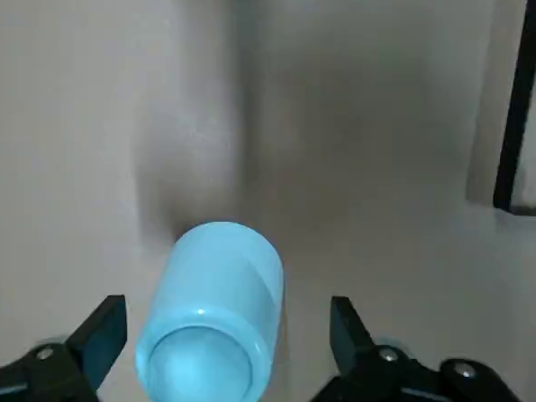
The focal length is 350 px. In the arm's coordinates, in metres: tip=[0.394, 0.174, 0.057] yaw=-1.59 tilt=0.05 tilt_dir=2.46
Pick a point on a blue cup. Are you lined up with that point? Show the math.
Blue cup: pixel (212, 316)
Spot straight below the gripper: (230, 304)
Offset right in the picture ≈ -0.004 m
Offset up in the picture ≈ 0.008 m (measured in the arm's xy plane; from this camera angle, the point appears below the landing spot)
Picture right, in the arm's axes = (cos(yaw), sin(yaw)) = (cos(-1.59), sin(-1.59)) = (-0.019, -1.000)
Picture up, in the arm's axes = (-sin(yaw), cos(yaw)) = (1.000, -0.019)
Move = offset right × picture right + offset up × picture up = -0.004 × (-0.019, -1.000) + 0.008 × (1.000, -0.019) = (0.008, 0.004) m
New position = tip + move = (0.394, 0.174) + (0.008, 0.004) = (0.402, 0.178) m
Distance to move = √(0.008² + 0.004²) = 0.009 m
Lined up (within 0.02 m)? 0.009 < 0.02, so yes
